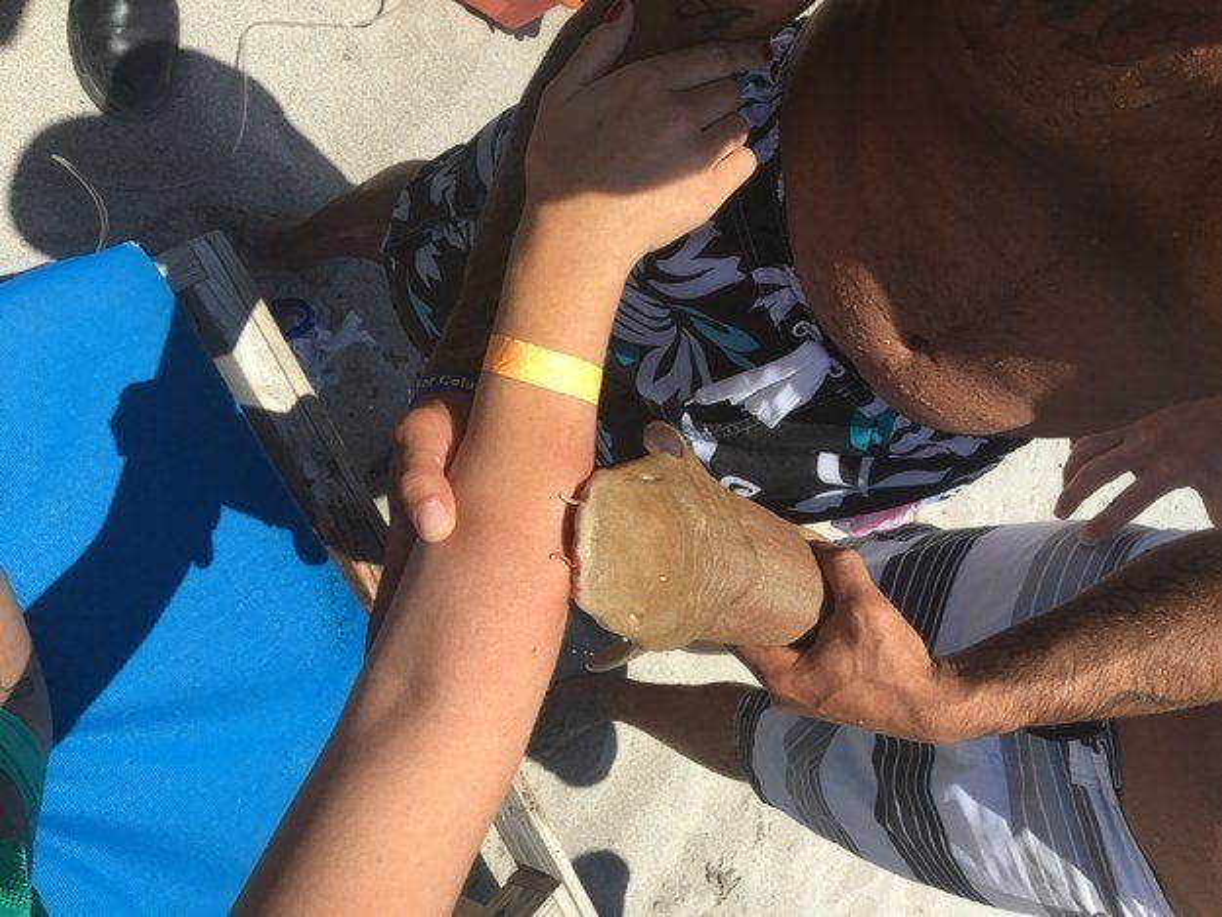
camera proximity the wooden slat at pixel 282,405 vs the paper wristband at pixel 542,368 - The paper wristband
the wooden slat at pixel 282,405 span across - 58 millimeters
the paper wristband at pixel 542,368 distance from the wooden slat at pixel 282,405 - 543 millimeters
